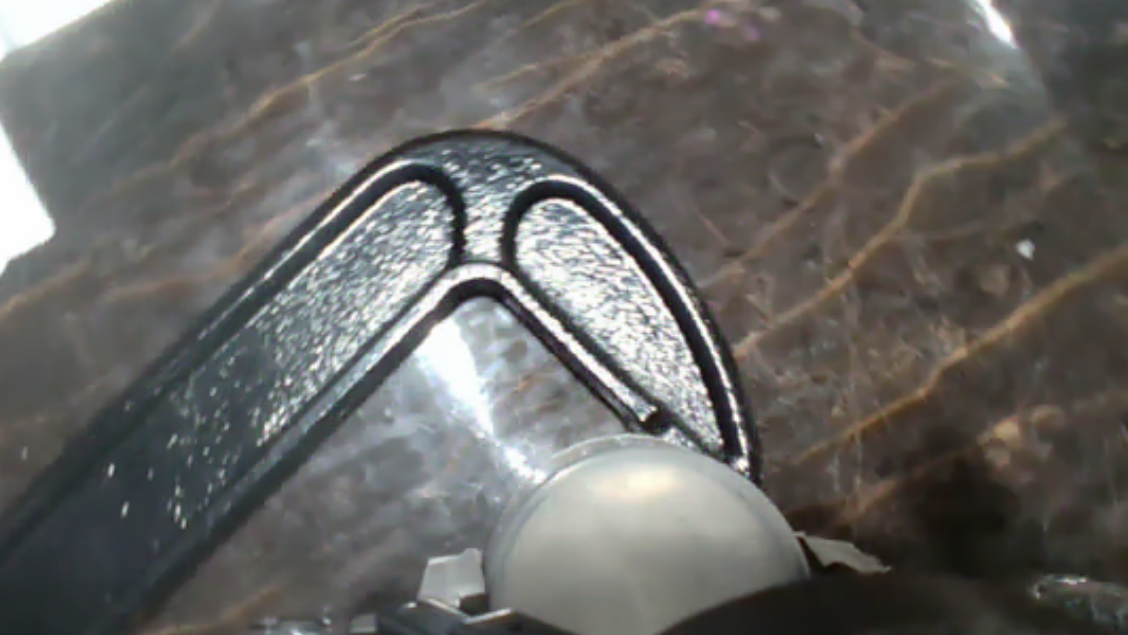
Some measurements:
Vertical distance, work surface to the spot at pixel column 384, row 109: 0 centimeters.
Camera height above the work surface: 27 centimeters.
